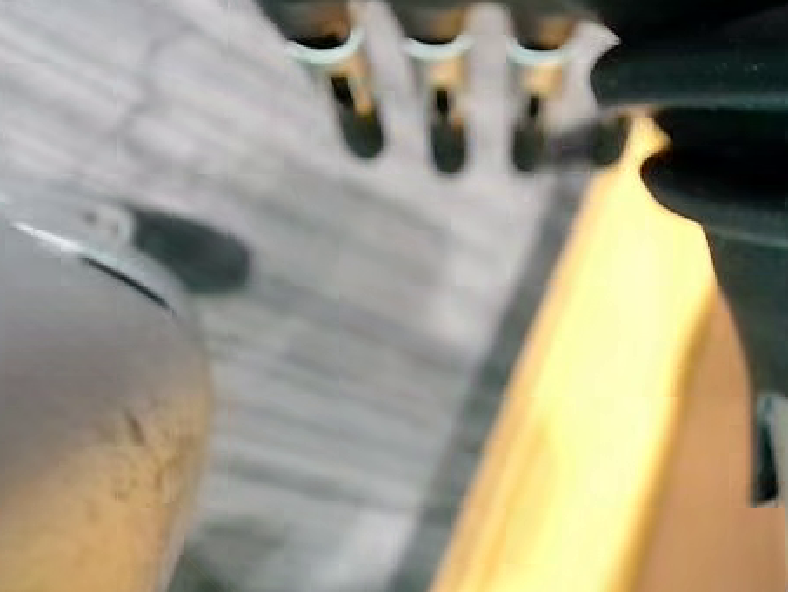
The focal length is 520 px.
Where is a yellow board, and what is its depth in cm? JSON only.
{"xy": [541, 561], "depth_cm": 46.0}
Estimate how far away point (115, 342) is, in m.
0.153
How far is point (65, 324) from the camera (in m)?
0.142
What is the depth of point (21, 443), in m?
0.105
